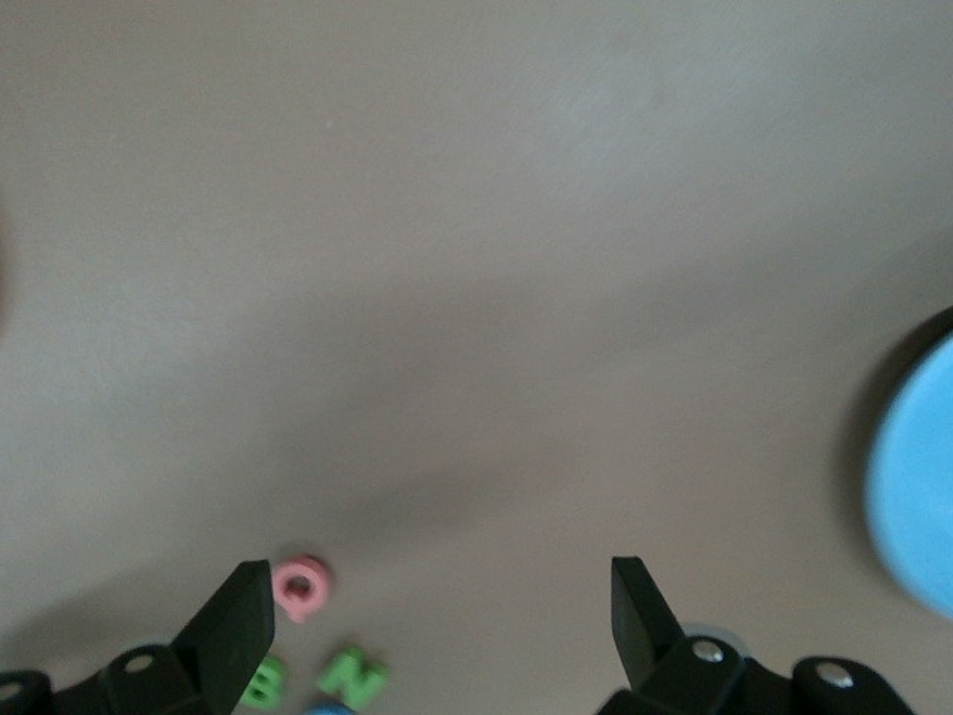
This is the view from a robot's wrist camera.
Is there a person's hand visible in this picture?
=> No, there is no hand in view.
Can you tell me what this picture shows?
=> A black two-fingered gripper reaches over a plain greyish surface with a few small colourful letter shapes near the bottom and part of a round light-blue object at the right edge.
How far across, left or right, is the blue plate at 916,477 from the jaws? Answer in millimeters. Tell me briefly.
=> Just about 250 millimetres right.
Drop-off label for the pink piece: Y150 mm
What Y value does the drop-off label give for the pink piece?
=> The label gives Y150 mm.
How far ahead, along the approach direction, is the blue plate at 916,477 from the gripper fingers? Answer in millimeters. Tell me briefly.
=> About 143 millimetres along the axis.
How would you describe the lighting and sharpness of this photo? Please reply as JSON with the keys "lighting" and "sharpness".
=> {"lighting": "dim with soft shadows", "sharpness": "slightly soft"}
